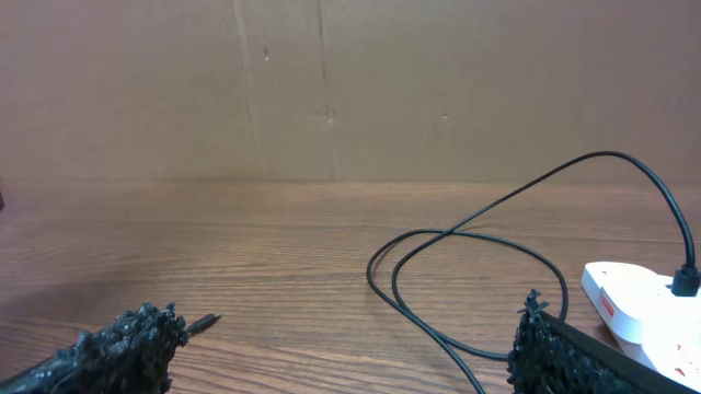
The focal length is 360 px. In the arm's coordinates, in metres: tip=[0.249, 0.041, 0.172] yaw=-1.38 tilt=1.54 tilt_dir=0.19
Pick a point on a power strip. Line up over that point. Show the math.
Power strip: at (651, 317)
Spot straight below the gripper: below the picture
Gap right in the picture ≈ 0.210 m
Gap up in the picture ≈ 0.121 m
Picture right, in the arm's axes = (cos(yaw), sin(yaw)) = (cos(-1.38), sin(-1.38)) = (0.190, -0.982)
Picture up, in the arm's axes = (-sin(yaw), cos(yaw)) = (0.982, 0.190)
Move = gap right · picture right + gap up · picture up = 0.210 · (0.190, -0.982) + 0.121 · (0.982, 0.190) = (0.159, -0.183) m
Target = tip + move = (0.249, 0.041) + (0.159, -0.183) = (0.408, -0.142) m
Distance to move = √(0.159² + (-0.183)²) = 0.242 m
Lined up before the move (within 0.02 m)? 0.242 ≥ 0.02, so no
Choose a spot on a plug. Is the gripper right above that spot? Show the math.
Plug: at (685, 274)
Spot straight below the gripper: below the picture
Gap right in the picture ≈ 0.236 m
Gap up in the picture ≈ 0.136 m
Picture right, in the arm's axes = (cos(yaw), sin(yaw)) = (cos(-1.38), sin(-1.38)) = (0.190, -0.982)
Picture up, in the arm's axes = (-sin(yaw), cos(yaw)) = (0.982, 0.190)
Move = gap right · picture right + gap up · picture up = 0.236 · (0.190, -0.982) + 0.136 · (0.982, 0.190) = (0.178, -0.206) m
Target = tip + move = (0.249, 0.041) + (0.178, -0.206) = (0.427, -0.165) m
Distance to move = √(0.178² + (-0.206)²) = 0.272 m
Lined up (within 0.02 m)? 0.272 ≥ 0.02, so no
